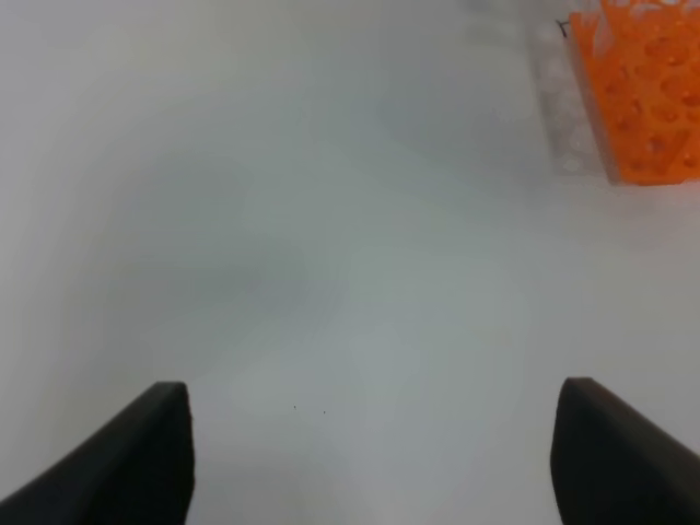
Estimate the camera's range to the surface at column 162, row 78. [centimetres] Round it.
Roughly 47cm
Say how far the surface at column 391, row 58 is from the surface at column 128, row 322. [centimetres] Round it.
Roughly 25cm
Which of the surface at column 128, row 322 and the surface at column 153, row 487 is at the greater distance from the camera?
The surface at column 128, row 322
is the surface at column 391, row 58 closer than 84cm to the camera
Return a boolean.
True
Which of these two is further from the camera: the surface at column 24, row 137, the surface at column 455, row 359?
The surface at column 24, row 137
